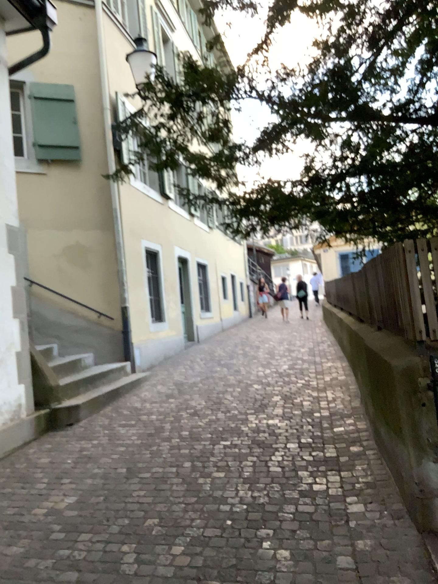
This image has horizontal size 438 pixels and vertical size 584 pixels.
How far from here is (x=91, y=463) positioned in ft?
13.1

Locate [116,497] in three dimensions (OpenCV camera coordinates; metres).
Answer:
(-0.70, 1.45, 3.35)

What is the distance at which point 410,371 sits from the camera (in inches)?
106

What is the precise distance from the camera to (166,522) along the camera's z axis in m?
2.95

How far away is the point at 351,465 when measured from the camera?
3.53m

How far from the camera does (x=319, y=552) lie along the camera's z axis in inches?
100.0

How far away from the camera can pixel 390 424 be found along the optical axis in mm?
2883

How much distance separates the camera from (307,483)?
3.33 meters

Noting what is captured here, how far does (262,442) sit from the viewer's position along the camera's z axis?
420cm

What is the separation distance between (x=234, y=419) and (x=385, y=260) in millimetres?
2586

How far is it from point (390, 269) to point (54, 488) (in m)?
2.79

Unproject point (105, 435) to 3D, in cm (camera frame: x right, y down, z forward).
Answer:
(-107, 142, 462)

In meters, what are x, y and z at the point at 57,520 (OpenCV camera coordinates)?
(-1.02, 1.48, 3.09)

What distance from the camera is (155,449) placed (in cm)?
420

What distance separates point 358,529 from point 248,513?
0.66 meters
